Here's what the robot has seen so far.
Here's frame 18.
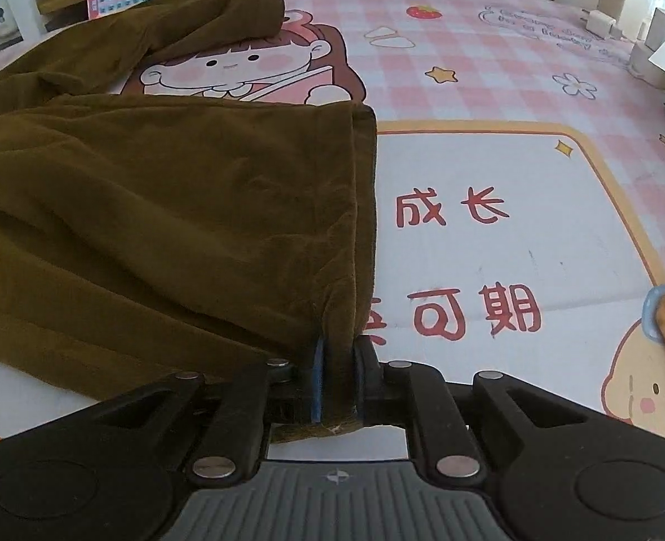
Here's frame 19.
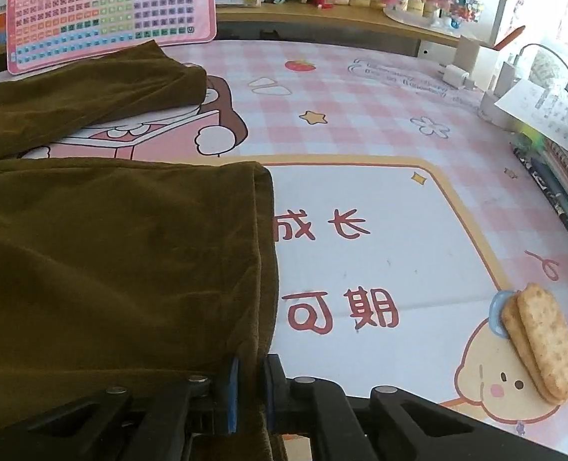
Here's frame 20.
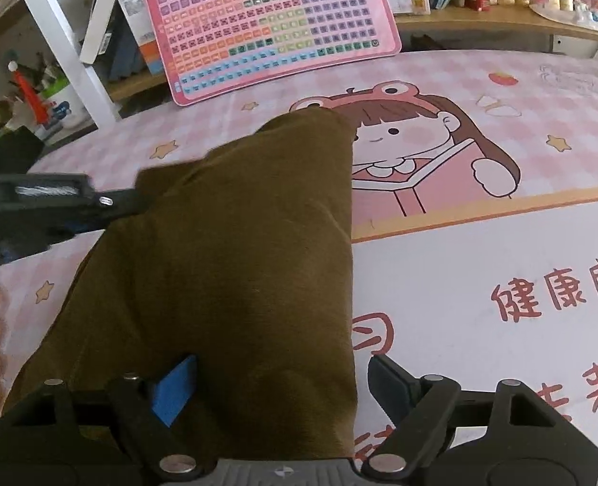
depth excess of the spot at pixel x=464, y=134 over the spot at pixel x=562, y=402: 14.9cm
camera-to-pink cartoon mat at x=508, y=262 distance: 18.7cm
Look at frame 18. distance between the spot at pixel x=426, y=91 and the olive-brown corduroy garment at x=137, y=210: 21.0cm
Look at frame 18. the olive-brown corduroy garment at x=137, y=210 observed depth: 19.3cm
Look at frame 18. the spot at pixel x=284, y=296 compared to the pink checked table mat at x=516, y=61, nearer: the spot at pixel x=284, y=296
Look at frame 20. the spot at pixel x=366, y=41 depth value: 41.1cm
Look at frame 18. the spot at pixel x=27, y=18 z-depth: 40.9cm
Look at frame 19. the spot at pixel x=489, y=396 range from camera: 16.4cm
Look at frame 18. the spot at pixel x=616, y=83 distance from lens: 29.9cm
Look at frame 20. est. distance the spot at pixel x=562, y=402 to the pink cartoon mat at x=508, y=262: 8.8cm
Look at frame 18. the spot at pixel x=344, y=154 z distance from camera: 19.6cm
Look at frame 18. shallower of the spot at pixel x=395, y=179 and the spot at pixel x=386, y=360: the spot at pixel x=386, y=360
